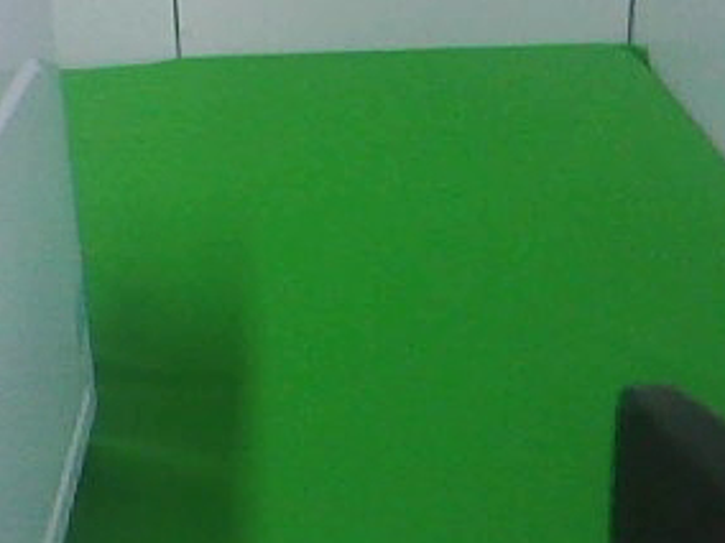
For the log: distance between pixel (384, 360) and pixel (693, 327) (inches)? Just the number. 5.4
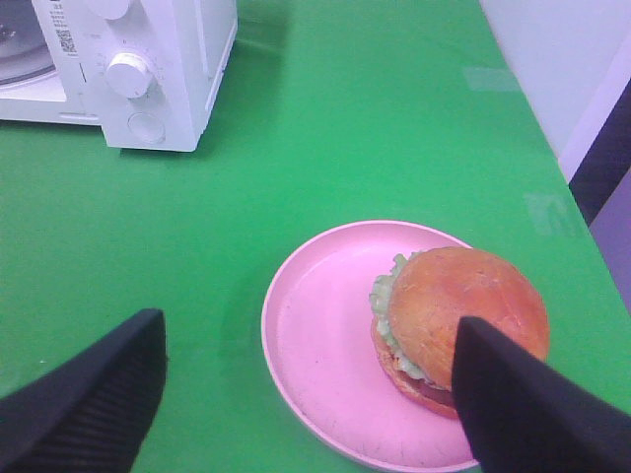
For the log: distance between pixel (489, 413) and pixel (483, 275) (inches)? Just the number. 8.0
